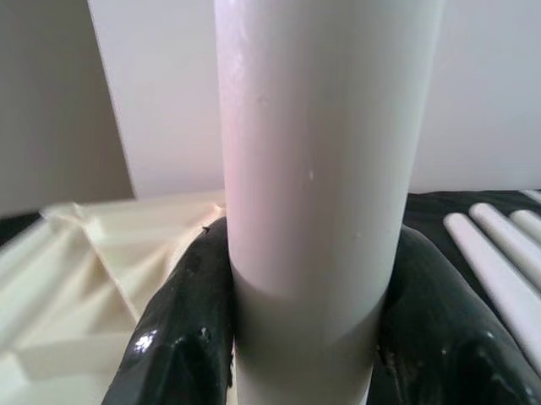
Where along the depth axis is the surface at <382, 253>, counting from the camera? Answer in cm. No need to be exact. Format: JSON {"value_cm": 6}
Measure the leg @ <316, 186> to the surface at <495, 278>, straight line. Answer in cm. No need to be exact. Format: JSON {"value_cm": 39}
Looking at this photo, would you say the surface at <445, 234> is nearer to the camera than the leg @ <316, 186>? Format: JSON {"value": false}
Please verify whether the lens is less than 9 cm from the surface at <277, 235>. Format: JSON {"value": true}
